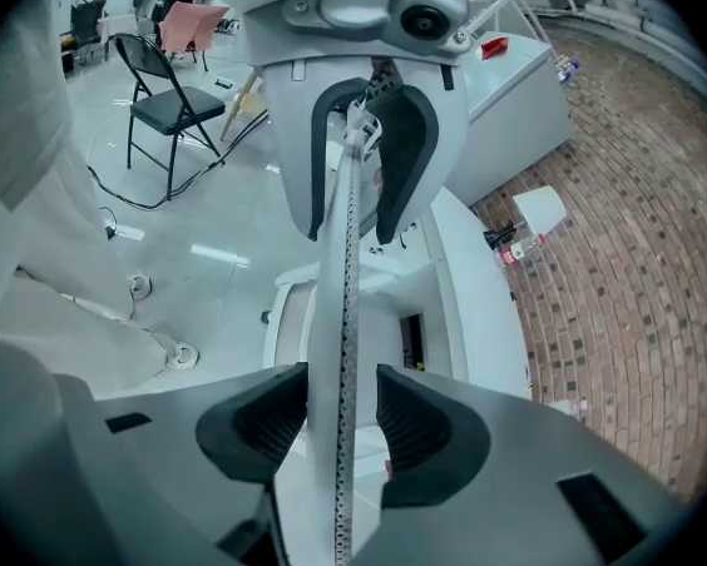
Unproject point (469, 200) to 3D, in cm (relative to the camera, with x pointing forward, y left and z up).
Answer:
(106.2, -75.5, 51.9)

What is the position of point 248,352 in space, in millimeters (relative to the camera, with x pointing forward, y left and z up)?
(751, 462, -317)

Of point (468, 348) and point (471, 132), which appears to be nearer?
point (468, 348)

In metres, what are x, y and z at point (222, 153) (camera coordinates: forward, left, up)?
(0.965, 0.899, 0.894)

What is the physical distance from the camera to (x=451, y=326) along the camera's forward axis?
1.483 feet

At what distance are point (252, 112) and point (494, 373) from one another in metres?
2.239

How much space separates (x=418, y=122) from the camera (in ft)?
0.249

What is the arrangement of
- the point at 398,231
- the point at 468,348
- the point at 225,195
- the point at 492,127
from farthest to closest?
the point at 225,195 > the point at 492,127 > the point at 468,348 > the point at 398,231

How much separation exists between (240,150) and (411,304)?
1538 millimetres

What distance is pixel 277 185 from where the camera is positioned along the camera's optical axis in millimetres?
1126

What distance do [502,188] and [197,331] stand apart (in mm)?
1824

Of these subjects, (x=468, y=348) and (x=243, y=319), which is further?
(x=243, y=319)

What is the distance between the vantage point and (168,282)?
625mm

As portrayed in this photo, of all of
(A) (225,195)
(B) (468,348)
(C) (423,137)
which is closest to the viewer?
(C) (423,137)

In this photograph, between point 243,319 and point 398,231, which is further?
point 243,319

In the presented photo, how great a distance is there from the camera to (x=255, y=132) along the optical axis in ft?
3.849

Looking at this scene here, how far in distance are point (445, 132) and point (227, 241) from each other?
104.0 centimetres

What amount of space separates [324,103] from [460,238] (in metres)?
0.635

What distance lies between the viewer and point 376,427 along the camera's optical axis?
0.558 m

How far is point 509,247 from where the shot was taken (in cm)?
67.2

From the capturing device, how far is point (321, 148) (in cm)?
8.0

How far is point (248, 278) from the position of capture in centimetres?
85.1

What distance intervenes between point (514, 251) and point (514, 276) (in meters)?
0.327
